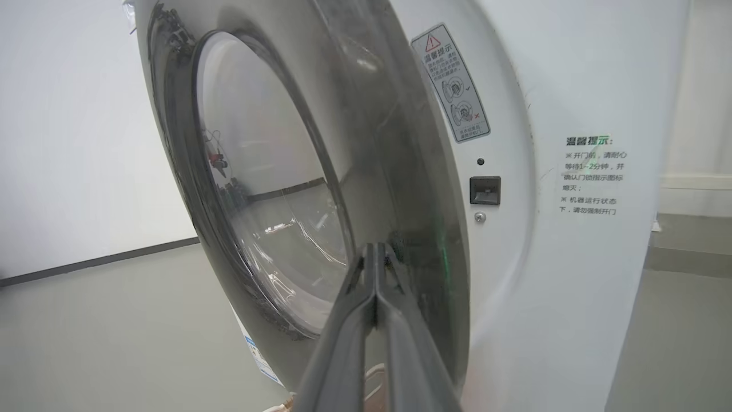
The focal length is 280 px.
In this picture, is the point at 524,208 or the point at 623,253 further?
the point at 524,208

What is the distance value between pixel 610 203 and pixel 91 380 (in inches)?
47.49

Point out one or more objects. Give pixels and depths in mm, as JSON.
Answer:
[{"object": "washing machine", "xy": [572, 286], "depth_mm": 196}]

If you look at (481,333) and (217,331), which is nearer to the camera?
(481,333)

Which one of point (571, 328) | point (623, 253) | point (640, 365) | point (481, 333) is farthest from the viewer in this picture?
point (640, 365)

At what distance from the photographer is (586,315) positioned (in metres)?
0.196

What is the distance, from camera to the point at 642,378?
1.541ft

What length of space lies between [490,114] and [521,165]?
4.3cm

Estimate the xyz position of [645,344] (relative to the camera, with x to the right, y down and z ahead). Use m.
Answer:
(0.552, 0.226, 0.530)

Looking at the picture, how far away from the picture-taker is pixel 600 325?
19.2cm

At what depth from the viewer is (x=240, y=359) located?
29.45 inches

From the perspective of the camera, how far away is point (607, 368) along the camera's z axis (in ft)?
0.652

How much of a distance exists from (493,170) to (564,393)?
0.642 feet

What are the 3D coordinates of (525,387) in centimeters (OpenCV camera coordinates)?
(14.4, 14.2, 24.9)

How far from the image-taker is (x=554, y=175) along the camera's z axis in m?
0.185

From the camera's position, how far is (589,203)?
0.564ft

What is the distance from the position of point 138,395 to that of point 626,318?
99.0 cm

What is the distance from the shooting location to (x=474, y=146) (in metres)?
0.212
